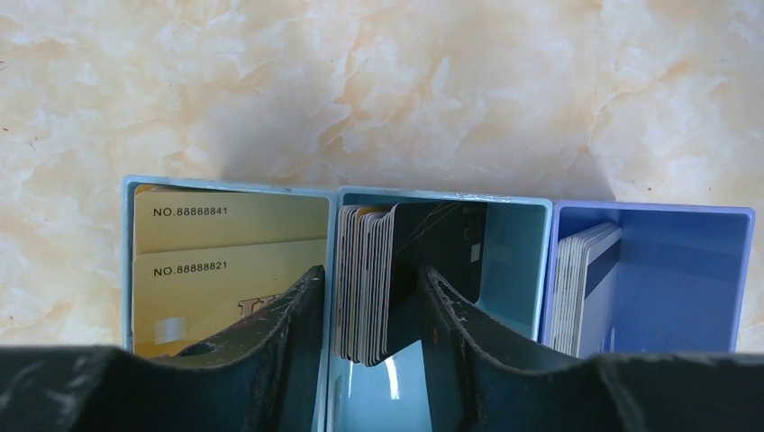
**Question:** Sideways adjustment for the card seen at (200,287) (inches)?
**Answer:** My estimate is 2.4 inches to the left.

